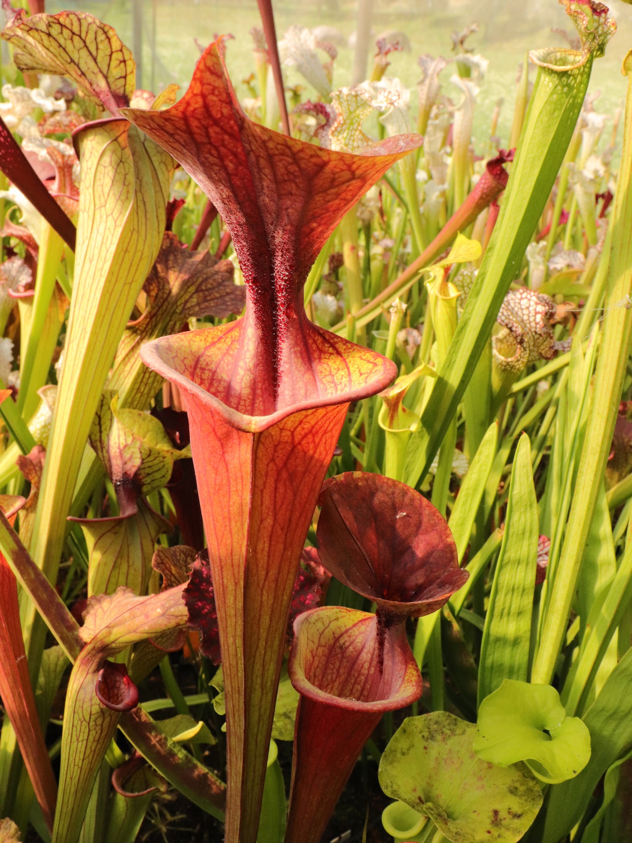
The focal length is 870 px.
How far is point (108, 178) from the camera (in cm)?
50.0
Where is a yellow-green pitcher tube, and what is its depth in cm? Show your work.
Pixel: (96, 308)
Edges: (33, 671), (134, 127)
Apparent size = sqrt((134 - 33)^2 + (671 - 127)^2) = 553 px
Real size ≈ 32.8 cm
Distance from the camera = focal length * real size / apparent size = 870 * 32.8 / 553 = 51.6 cm
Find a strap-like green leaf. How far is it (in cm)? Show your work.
Pixel: (511, 582)
Edges: (479, 704), (526, 436)
Apparent size = sqrt((526 - 479)^2 + (704 - 436)^2) = 272 px
Real size ≈ 16.3 cm
Distance from the camera = focal length * real size / apparent size = 870 * 16.3 / 272 = 52.1 cm
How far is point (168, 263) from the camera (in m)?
0.614
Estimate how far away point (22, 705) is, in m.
0.497
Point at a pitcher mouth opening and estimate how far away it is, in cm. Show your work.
Pixel: (228, 355)
Edges: (142, 360), (390, 380)
Apparent size = sqrt((390 - 142)^2 + (380 - 360)^2) = 249 px
Real size ≈ 12.1 cm
Distance from the camera = focal length * real size / apparent size = 870 * 12.1 / 249 = 42.3 cm
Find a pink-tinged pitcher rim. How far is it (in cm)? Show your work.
Pixel: (276, 416)
Edges: (142, 361), (380, 391)
Apparent size = sqrt((380 - 142)^2 + (391 - 361)^2) = 240 px
Real size ≈ 10.5 cm
Distance from the camera = focal length * real size / apparent size = 870 * 10.5 / 240 = 38.1 cm
